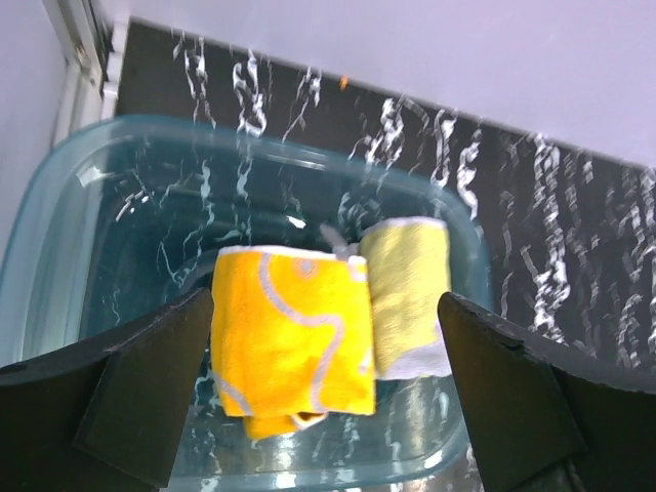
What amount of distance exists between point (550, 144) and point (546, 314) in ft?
0.755

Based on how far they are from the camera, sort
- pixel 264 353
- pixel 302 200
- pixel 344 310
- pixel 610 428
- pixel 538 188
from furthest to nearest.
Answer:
pixel 538 188 → pixel 302 200 → pixel 344 310 → pixel 264 353 → pixel 610 428

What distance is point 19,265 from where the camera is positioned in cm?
23.5

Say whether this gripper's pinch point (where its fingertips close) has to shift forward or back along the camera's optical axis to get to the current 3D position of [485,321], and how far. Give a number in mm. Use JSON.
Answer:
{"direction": "back", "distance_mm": 39}

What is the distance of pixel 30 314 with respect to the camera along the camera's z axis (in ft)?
0.788

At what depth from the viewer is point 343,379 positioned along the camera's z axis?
0.305 meters

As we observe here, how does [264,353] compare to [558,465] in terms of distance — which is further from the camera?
[264,353]

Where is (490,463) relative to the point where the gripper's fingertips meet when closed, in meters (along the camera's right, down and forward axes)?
(0.044, 0.037, -0.046)

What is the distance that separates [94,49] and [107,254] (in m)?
0.183

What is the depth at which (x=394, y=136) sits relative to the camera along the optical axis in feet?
1.460

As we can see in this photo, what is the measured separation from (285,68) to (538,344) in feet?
1.277

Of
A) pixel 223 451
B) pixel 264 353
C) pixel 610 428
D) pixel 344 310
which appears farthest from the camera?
pixel 223 451

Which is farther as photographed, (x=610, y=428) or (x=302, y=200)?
(x=302, y=200)

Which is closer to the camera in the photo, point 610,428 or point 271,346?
point 610,428

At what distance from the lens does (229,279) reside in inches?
12.09

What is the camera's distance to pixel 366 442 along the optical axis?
38.4cm

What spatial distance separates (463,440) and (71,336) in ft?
1.060

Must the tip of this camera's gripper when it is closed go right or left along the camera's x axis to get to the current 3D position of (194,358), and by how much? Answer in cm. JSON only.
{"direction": "left", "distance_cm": 4.2}

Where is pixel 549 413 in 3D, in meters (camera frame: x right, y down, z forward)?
(0.042, 0.031, 0.076)

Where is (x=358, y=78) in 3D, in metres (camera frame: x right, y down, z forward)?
(0.031, -0.188, 0.436)

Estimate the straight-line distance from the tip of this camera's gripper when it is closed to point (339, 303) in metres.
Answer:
0.166

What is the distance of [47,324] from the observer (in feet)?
0.862

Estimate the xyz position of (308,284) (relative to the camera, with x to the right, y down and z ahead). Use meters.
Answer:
(-0.016, 0.026, 0.306)

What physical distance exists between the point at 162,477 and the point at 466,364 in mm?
92

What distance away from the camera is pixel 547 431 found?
77 millimetres

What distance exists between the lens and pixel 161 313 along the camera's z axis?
0.372ft

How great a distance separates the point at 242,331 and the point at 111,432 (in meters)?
0.215
